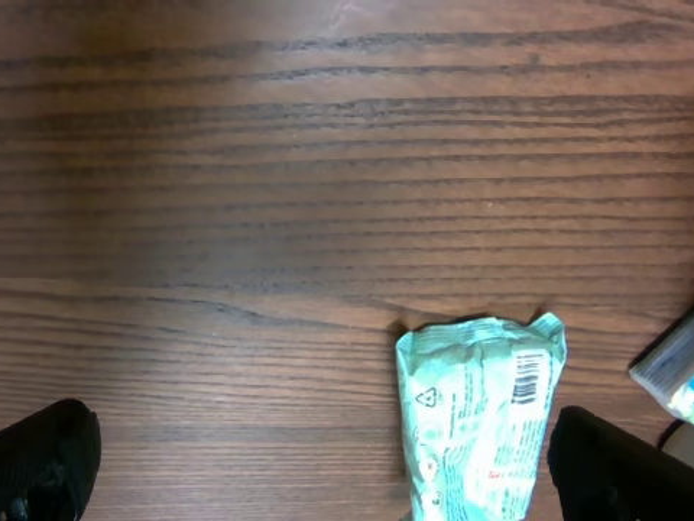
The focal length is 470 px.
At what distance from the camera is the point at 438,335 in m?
0.209

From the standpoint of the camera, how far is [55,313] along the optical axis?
174 millimetres

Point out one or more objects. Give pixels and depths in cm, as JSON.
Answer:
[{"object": "packet", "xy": [476, 420], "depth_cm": 21.1}]

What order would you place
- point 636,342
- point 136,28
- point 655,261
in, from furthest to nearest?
point 636,342, point 655,261, point 136,28

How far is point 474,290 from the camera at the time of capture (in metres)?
0.211

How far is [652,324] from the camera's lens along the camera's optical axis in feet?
0.800

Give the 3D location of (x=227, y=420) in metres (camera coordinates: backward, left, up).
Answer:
(-0.214, 0.055, -0.074)

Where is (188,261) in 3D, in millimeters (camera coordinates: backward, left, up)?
(-176, 61, 0)

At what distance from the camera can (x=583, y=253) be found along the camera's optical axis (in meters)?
0.215

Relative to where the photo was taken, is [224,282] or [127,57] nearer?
[127,57]

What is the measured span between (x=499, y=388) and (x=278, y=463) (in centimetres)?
11.3

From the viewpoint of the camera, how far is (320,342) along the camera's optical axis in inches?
8.09

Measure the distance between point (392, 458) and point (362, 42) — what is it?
7.84 inches

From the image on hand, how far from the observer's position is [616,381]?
25.7cm

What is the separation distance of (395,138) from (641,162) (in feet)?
0.351

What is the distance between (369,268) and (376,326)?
29 mm

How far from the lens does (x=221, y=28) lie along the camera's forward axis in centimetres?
14.5
